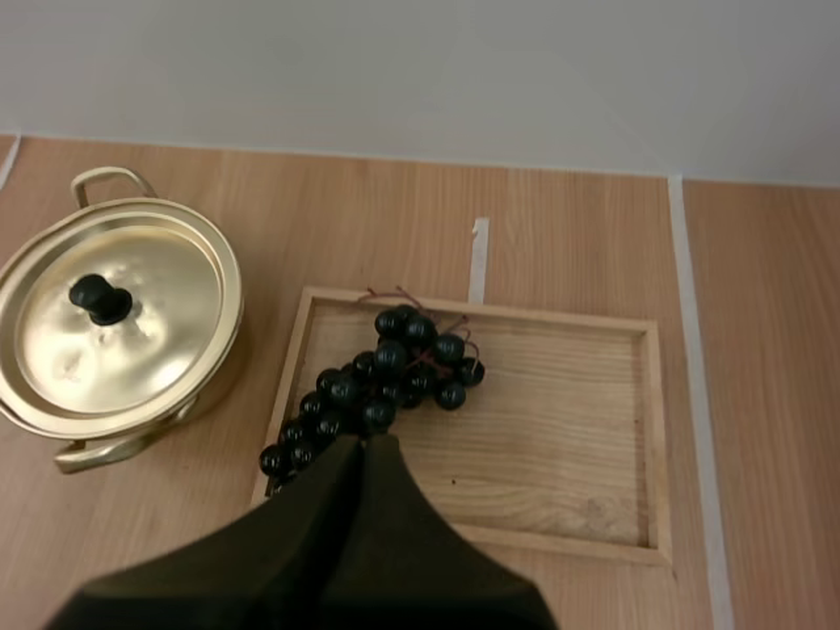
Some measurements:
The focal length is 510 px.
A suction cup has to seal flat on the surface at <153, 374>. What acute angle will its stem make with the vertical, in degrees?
6
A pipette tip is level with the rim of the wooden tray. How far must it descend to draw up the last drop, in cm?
1.6
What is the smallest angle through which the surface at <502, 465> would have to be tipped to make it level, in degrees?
0
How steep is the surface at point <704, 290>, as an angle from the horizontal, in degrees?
0
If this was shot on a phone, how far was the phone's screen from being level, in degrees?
25
